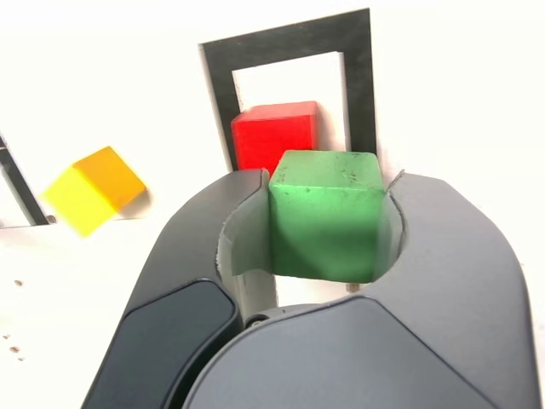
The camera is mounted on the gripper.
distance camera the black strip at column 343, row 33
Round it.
approximately 7 inches
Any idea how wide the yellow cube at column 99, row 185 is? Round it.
approximately 2 inches
